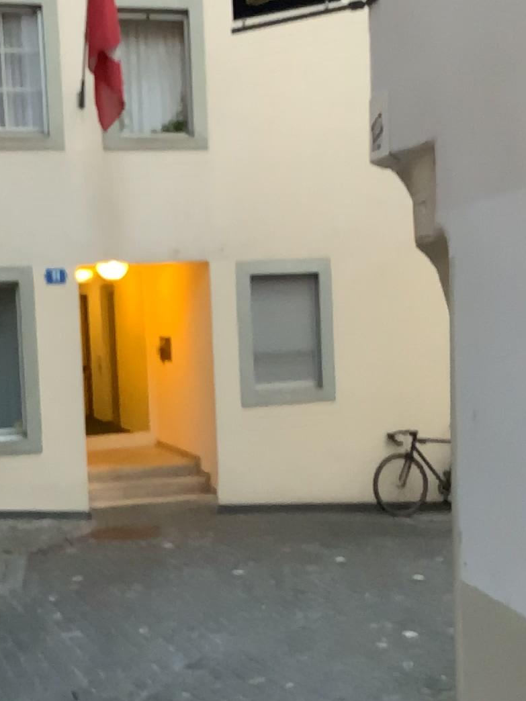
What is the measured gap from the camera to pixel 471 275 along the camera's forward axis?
3605 mm

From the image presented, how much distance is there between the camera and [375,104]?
4351 millimetres

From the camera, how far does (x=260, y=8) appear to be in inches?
183

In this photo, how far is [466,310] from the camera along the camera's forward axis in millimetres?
3634

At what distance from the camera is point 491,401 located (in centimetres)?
346

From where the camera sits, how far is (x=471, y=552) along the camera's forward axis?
3.55 metres
